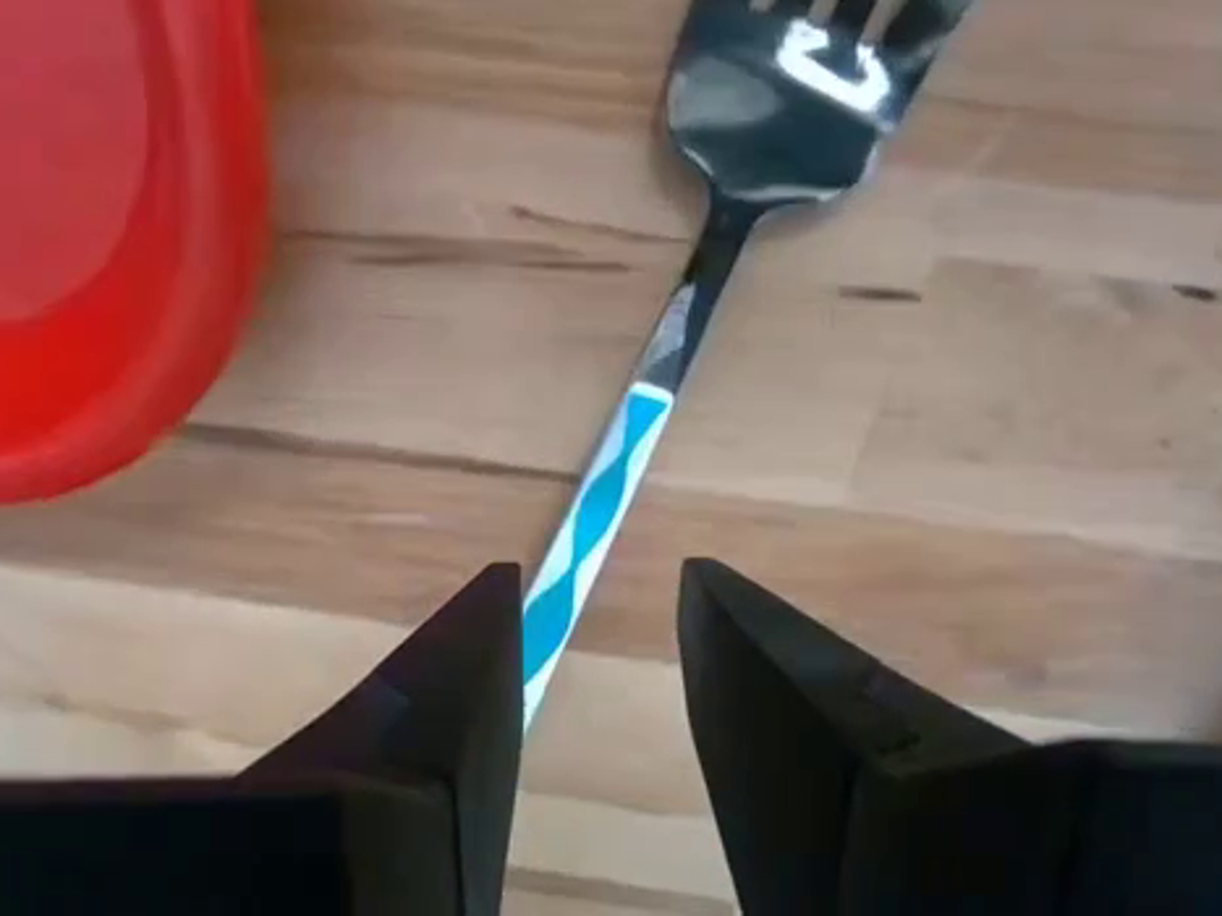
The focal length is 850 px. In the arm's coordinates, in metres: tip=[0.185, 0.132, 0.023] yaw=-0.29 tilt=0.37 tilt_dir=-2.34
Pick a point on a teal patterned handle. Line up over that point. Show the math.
Teal patterned handle: at (611, 485)
Spot straight below the gripper: (624, 437)
Gap right in the picture ≈ -0.002 m
Gap up in the picture ≈ -0.009 m
Picture right, in the arm's axes = (cos(yaw), sin(yaw)) = (cos(-0.29), sin(-0.29)) = (0.958, -0.286)
Picture up, in the arm's axes = (-sin(yaw), cos(yaw)) = (0.286, 0.958)
Move = gap right × picture right + gap up × picture up = -0.002 × (0.958, -0.286) + (-0.009) × (0.286, 0.958) = (-0.004, -0.008) m
Goal = tip + move = (0.185, 0.132) + (-0.004, -0.008) = (0.181, 0.124) m
Length of the move = √((-0.004)² + (-0.008)²) = 0.009 m
Lined up already (within 0.02 m)? 0.009 < 0.02, so yes
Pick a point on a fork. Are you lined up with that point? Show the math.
Fork: at (807, 48)
Spot straight below the gripper: (624, 437)
Gap right in the picture ≈ 0.016 m
Gap up in the picture ≈ 0.057 m
Picture right, in the arm's axes = (cos(yaw), sin(yaw)) = (cos(-0.29), sin(-0.29)) = (0.958, -0.286)
Picture up, in the arm's axes = (-sin(yaw), cos(yaw)) = (0.286, 0.958)
Move = gap right × picture right + gap up × picture up = 0.016 × (0.958, -0.286) + 0.057 × (0.286, 0.958) = (0.032, 0.050) m
Goal = tip + move = (0.185, 0.132) + (0.032, 0.050) = (0.217, 0.182) m
Length of the move = √(0.032² + 0.050²) = 0.059 m
Lined up (within 0.02 m)? 0.059 ≥ 0.02, so no
